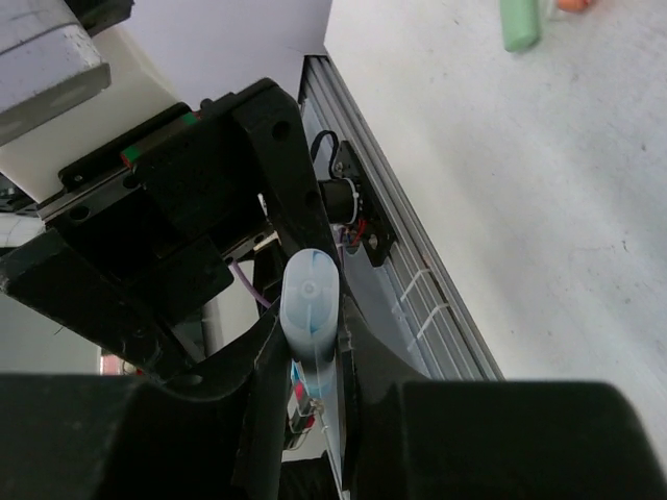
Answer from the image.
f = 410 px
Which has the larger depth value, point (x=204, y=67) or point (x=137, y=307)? point (x=204, y=67)
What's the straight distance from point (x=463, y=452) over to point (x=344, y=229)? roughly 60.0 cm
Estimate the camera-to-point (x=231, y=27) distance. roughly 64.8 cm
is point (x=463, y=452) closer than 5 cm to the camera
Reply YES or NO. YES
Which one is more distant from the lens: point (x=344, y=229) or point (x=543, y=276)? point (x=344, y=229)
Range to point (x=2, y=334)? roughly 239.4 cm
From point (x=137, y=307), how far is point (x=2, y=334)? roughly 297.1 cm
